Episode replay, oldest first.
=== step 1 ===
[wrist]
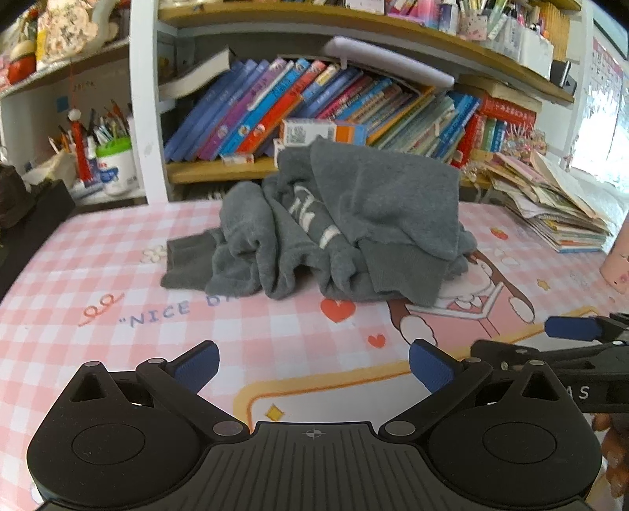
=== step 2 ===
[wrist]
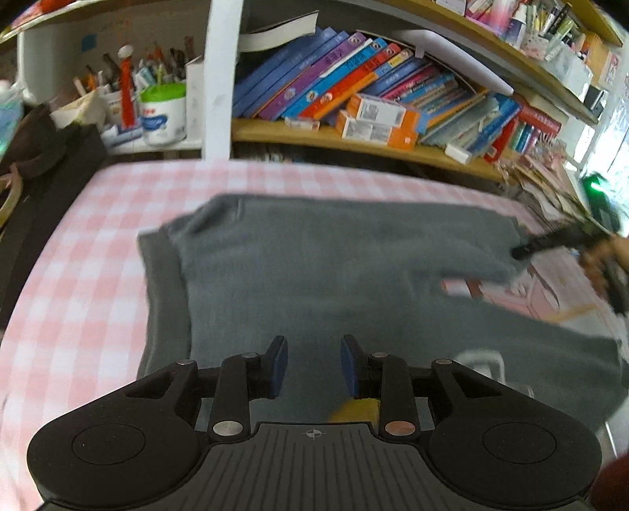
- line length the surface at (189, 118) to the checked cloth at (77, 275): 340 mm
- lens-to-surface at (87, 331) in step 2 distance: 192 mm
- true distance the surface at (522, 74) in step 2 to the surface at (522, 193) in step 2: 312 mm
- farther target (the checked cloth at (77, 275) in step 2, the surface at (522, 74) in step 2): the surface at (522, 74) in step 2
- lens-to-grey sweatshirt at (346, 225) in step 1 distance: 294 mm
